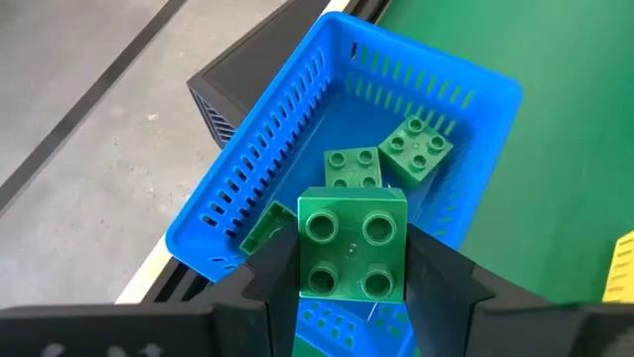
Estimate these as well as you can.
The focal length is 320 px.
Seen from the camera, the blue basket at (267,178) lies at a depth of 0.184 m.
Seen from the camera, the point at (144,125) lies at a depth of 1.182 m.
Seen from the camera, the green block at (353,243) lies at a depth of 0.094 m.
